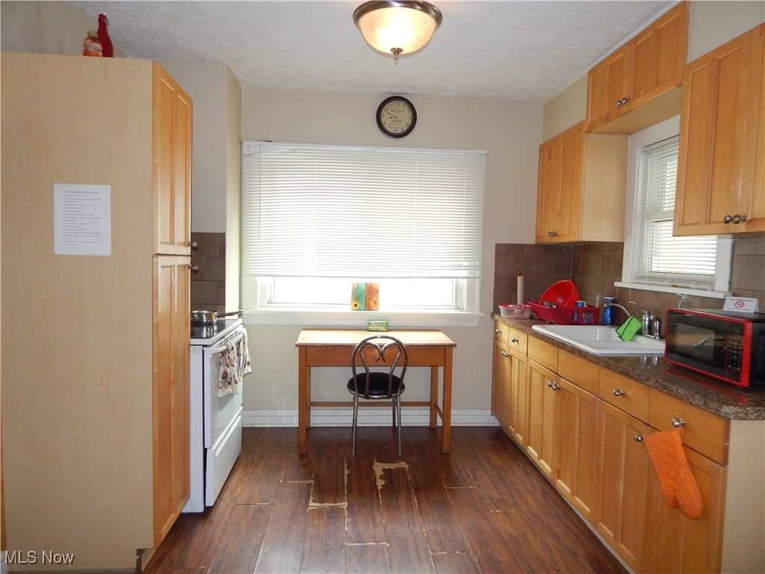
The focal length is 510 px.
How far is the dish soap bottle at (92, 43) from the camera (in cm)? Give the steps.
Edge pixels: (92, 31), (92, 56)
True size ≈ 10.6 cm
Apparent size = 56 − 31 = 25 px
Depth = focal length × true size ÷ apparent size = 510 × 10.6 ÷ 25 = 216.2 cm
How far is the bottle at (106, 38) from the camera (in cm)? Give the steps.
Edge pixels: (99, 13), (108, 57)
True size ≈ 20.0 cm
Apparent size = √((108 − 99)² + (57 − 13)²) = 45 px
Depth = focal length × true size ÷ apparent size = 510 × 20.0 ÷ 45 = 226.7 cm
